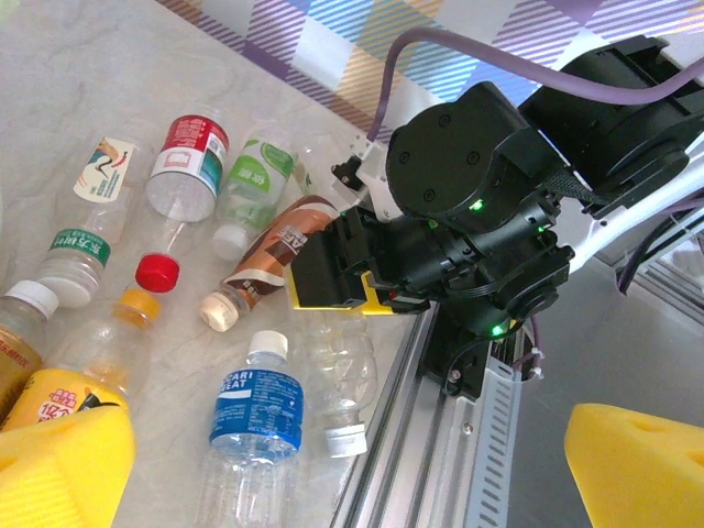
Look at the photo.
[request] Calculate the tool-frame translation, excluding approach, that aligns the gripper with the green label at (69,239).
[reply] left: 8.2in, down: 2.0in
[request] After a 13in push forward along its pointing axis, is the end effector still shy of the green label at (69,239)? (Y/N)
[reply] N
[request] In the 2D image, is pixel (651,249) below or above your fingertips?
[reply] above
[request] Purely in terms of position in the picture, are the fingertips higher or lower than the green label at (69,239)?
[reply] lower
